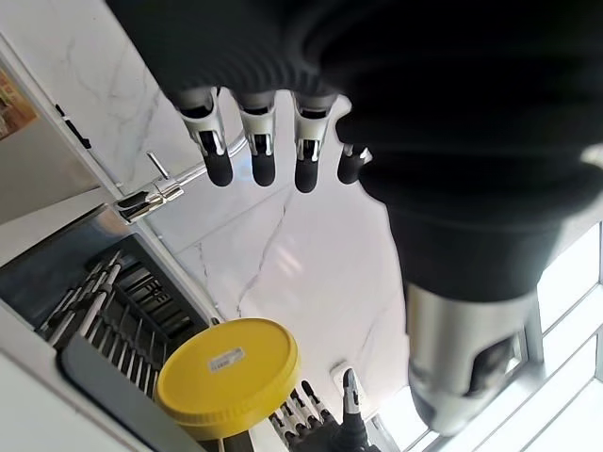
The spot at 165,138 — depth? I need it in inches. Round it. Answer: 23 in
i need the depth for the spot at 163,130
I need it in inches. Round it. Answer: 23 in
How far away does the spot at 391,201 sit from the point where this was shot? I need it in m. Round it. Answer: 0.06 m
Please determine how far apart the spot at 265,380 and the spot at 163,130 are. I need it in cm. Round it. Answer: 51 cm
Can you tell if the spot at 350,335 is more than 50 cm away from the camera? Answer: Yep
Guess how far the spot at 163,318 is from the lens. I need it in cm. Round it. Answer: 51 cm
